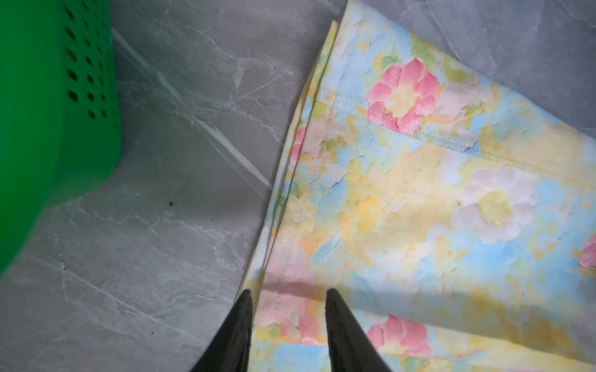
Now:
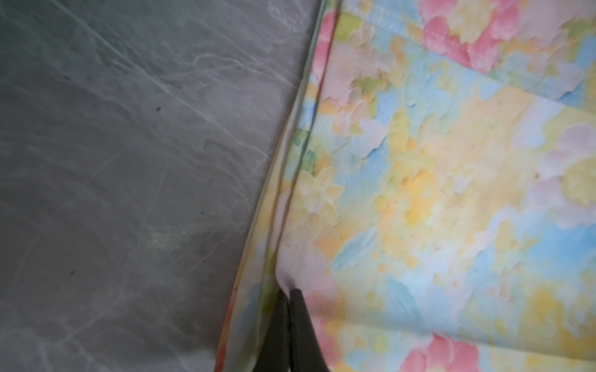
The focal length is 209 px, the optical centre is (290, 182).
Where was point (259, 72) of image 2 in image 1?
[213, 300]
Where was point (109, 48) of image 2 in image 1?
[123, 304]
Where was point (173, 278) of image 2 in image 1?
out of view
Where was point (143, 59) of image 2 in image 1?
[143, 306]
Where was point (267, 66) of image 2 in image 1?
[217, 295]
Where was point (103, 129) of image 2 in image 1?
[121, 350]
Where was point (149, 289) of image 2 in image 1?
out of view
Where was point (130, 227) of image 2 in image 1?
out of view
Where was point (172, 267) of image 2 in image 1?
out of view
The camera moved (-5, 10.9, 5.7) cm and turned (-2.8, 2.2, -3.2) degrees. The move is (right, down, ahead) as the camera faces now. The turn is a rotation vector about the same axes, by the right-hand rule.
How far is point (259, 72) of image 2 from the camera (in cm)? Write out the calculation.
Same point in image 1: (213, 300)
Lens distortion: small, but non-square pixels can throw off triangulation
Depth by eye ≈ 8.8 cm
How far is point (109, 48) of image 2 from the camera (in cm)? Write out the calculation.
Same point in image 1: (123, 304)
Lens distortion: small, but non-square pixels can throw off triangulation
Depth by eye ≈ 7.8 cm
